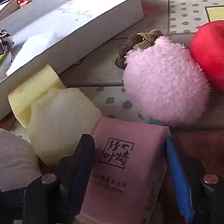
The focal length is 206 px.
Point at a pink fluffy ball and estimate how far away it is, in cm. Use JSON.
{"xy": [166, 83], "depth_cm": 13.8}
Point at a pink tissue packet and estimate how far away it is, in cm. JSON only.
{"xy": [124, 174], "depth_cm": 10.2}
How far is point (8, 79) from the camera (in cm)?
19.1
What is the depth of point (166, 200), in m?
0.118
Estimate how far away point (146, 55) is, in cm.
16.0
